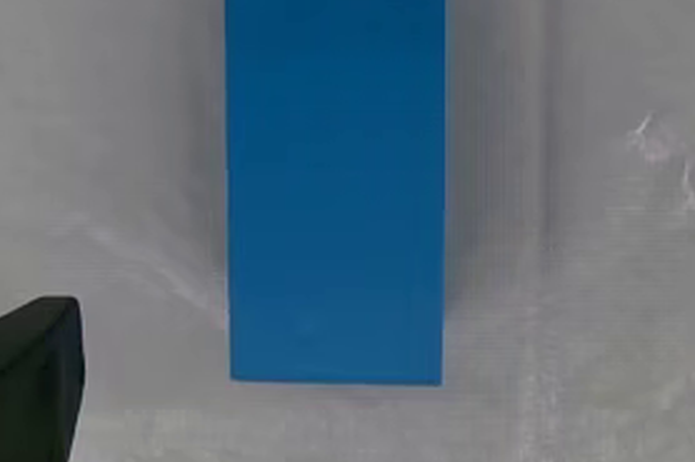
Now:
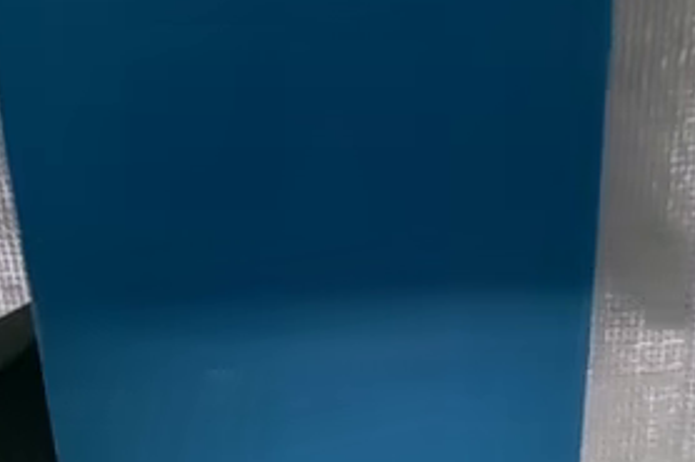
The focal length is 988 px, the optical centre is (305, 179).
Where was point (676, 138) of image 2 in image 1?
[525, 170]
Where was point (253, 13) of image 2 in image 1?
[323, 65]
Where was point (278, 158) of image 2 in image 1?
[330, 119]
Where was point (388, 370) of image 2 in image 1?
[369, 209]
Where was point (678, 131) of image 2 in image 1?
[526, 166]
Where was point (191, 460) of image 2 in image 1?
[288, 249]
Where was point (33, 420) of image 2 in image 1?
on the gripper
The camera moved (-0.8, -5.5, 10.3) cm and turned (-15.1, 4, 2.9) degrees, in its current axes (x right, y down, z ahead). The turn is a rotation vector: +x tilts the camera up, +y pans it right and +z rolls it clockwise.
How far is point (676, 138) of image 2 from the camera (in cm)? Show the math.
Same point in image 1: (525, 170)
Lens distortion: small
Corrected for the turn = (525, 170) rotated by (15.1, -4, -2.9) degrees = (453, -105)
Shift in y = -105 - 138 = -243 px
Pixels from centre = -105 - 179 = -284 px
Depth = (focal length * move down - pixels from centre * move ahead) / shift = (988 * (-5.5) - (-284) * 10.3) / (-243) = (-5434 - (-2925.2)) / (-243) = -2508.8 / (-243) = 10.3 cm
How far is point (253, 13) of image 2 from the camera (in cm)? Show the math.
Same point in image 1: (323, 65)
Lens distortion: small
Corrected for the turn = (323, 65) rotated by (15.1, -4, -2.9) degrees = (239, -213)
Shift in y = -213 - 13 = -226 px
Pixels from centre = -213 - 179 = -392 px
Depth = (focal length * move down - pixels from centre * move ahead) / shift = (988 * (-5.5) - (-392) * 10.3) / (-226) = (-5434 - (-4037.6)) / (-226) = -1396.4 / (-226) = 6.2 cm
